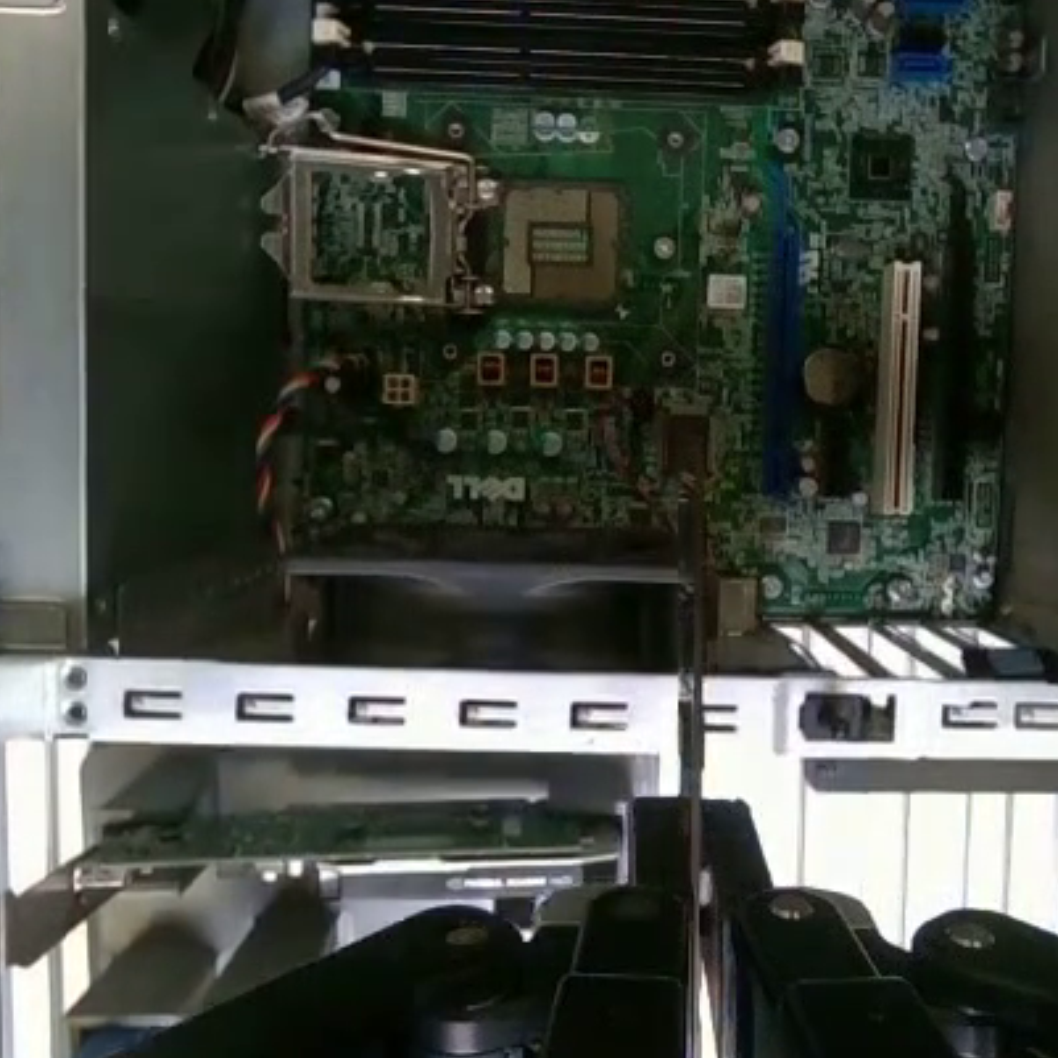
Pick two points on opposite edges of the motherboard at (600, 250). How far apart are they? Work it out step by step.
Physical span ~ 24.3 cm
Edges: (289, 232), (1008, 274)
Apparent span = sqrt((1008 - 289)**2 + (274 - 232)**2) = 720 px
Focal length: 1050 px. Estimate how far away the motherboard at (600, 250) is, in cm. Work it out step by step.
Distance = focal length * physical span / apparent span = 1050 * 24.3 / 720 = 35.4 cm
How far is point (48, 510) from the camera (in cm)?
21.6
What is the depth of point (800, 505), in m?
0.366
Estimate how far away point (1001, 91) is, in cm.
35.2
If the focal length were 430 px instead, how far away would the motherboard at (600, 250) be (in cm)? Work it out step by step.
Distance = focal length * physical span / apparent span = 430 * 24.3 / 720 = 14.5 cm
